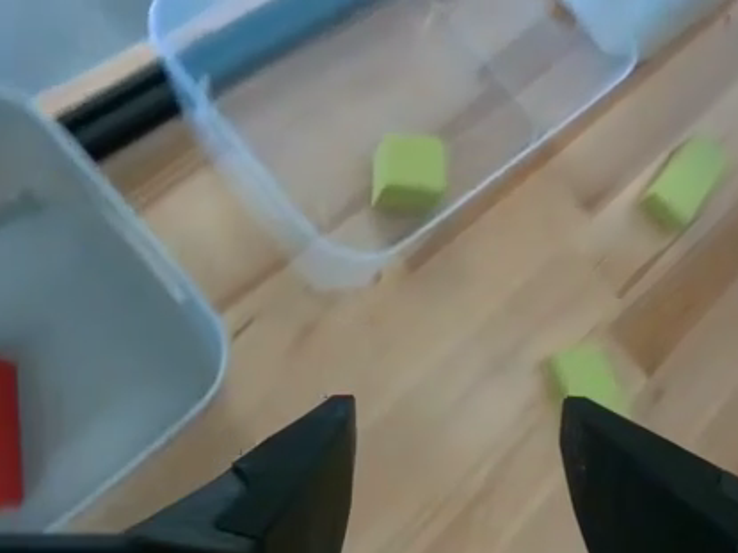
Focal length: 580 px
### Suppose a grasp at the current spot misses the yellow-green block at column 690, row 175. Seen from the camera, which side of the yellow-green block at column 690, row 175 did the empty grasp land on, left or right?
Left.

### With only rightward moves allowed in the camera's view, which of the yellow-green block at column 690, row 175 or the small yellow-green cube at column 409, row 159 should be moved to close the gap between them?
The small yellow-green cube.

